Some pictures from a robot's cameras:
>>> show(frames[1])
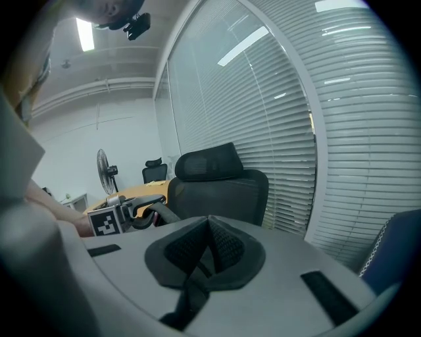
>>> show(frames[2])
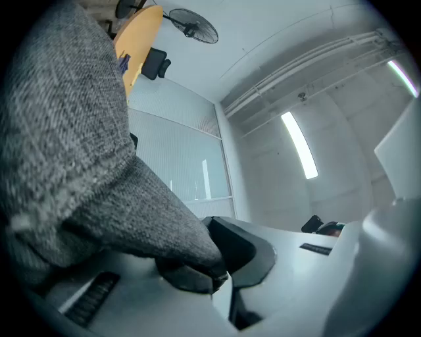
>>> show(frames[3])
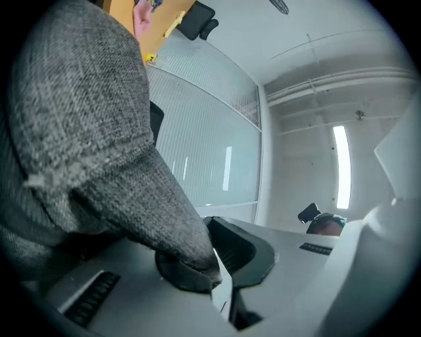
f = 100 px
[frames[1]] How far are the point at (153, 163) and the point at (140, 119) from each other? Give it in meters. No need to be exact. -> approx. 1.1m
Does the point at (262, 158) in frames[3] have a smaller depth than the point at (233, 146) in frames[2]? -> yes
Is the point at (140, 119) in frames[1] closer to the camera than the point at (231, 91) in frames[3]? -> no
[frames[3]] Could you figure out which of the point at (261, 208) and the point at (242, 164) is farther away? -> the point at (261, 208)
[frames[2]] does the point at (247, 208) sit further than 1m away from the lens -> yes
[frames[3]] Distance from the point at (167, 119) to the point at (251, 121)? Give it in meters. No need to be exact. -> approx. 1.1m
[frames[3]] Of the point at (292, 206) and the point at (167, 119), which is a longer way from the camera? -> the point at (292, 206)
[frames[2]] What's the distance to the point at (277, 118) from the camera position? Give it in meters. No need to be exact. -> approx. 2.1m
